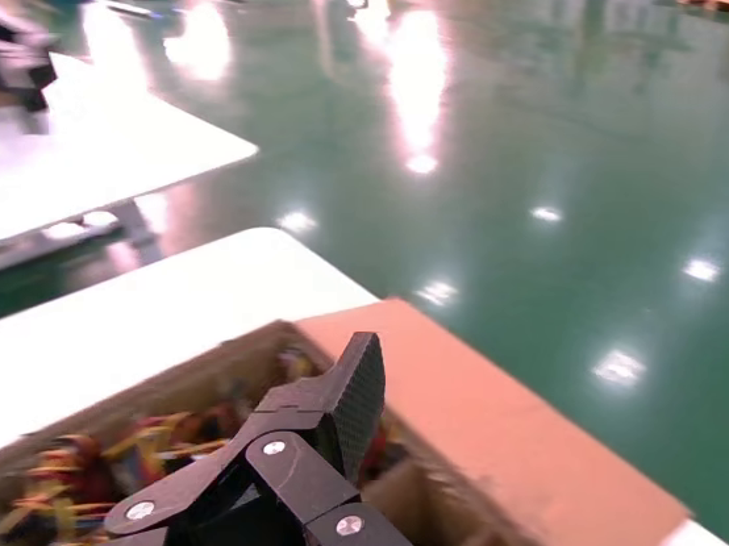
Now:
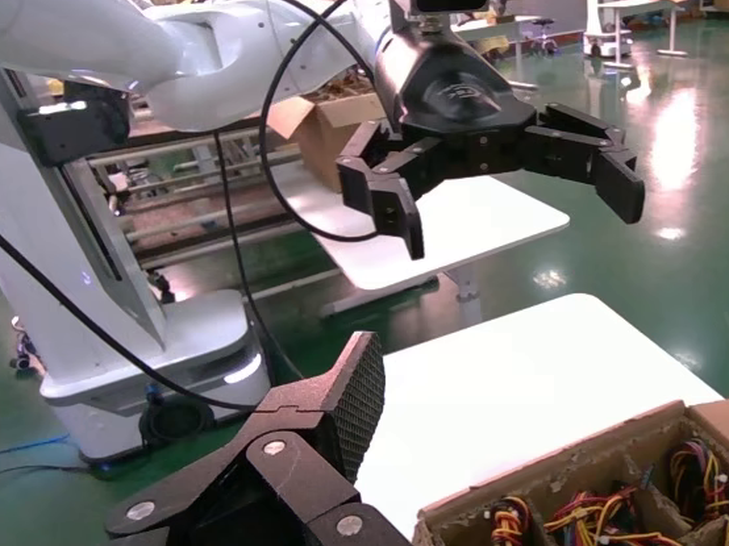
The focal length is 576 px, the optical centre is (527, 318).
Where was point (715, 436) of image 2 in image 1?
[310, 343]
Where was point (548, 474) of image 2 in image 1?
[128, 406]
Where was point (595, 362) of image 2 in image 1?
[272, 295]
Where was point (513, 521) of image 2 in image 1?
[68, 458]
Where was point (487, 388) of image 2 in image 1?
[144, 335]
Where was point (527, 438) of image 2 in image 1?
hidden
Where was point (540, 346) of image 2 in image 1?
[211, 284]
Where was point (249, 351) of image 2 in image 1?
out of view
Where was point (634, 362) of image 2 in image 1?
[314, 291]
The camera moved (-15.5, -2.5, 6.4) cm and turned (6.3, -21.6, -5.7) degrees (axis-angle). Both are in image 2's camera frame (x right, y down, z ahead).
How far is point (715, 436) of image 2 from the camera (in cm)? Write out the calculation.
Match in image 1: (310, 343)
Lens distortion: small
Corrected for the turn = (310, 343) rotated by (-6.3, 21.6, 5.7) degrees = (531, 394)
Disparity in x = 531 − 715 = -184 px
Pixels from centre = 531 − 527 = 4 px
Depth = (focal length × move right − pixels from centre × move ahead) / disparity = (576 × (-15.5) − 4 × 6.4) / (-184) = (-8928 − 25.6) / (-184) = -8953.6 / (-184) = 48.7 cm
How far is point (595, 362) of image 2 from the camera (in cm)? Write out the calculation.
Match in image 1: (272, 295)
Lens distortion: small
Corrected for the turn = (272, 295) rotated by (-6.3, 21.6, 5.7) degrees = (504, 346)
Disparity in x = 504 − 595 = -91 px
Pixels from centre = 504 − 527 = -23 px
Depth = (focal length × move right − pixels from centre × move ahead) / disparity = (576 × (-15.5) − (-23) × 6.4) / (-91) = (-8928 − (-147.2)) / (-91) = -8780.8 / (-91) = 96.5 cm
